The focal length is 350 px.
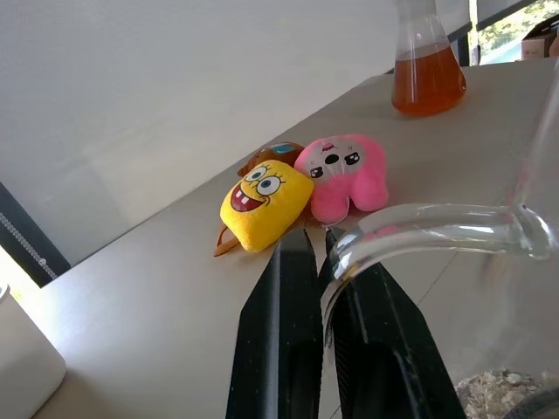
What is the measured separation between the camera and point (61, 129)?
0.531 m

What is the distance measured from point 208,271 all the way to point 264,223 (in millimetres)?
78

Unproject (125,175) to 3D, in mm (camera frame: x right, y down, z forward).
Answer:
(-269, -61, 599)

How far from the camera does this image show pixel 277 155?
1.293 feet

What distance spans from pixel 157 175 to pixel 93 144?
0.115 metres

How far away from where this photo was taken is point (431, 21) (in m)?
0.418

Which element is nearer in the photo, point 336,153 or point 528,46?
point 336,153

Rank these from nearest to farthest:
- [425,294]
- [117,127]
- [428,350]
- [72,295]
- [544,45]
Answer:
[428,350] → [425,294] → [72,295] → [117,127] → [544,45]

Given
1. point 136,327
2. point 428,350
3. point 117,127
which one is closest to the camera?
point 428,350

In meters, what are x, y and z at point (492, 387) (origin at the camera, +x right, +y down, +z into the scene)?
(0.097, 0.081, 0.154)

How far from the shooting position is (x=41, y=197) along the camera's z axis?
0.545 m

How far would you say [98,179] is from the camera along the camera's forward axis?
57.8cm

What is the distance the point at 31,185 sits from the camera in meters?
0.534

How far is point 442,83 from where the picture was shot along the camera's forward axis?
451mm

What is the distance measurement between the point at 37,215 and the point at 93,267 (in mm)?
189

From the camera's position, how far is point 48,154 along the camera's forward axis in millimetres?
532

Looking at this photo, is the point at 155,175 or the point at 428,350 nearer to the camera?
the point at 428,350

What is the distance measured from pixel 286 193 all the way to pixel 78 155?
1.351ft

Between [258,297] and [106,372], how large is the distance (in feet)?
0.900

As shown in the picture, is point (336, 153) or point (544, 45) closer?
point (336, 153)

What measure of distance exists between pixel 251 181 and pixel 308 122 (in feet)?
1.111

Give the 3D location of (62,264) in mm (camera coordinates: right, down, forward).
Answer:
(-382, 94, 600)

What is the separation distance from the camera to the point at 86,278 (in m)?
0.428
